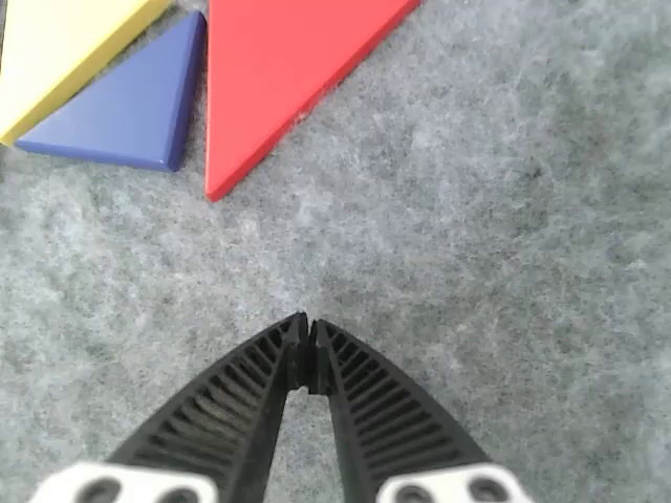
How far off is the spot at (311, 107) from whoever took this picture (m)?
0.142 m
How far off is the spot at (115, 336) from whoever took this picture (m)?
0.138 m
How far away from the viewer does the spot at (488, 485) sit (m)?
0.073 m
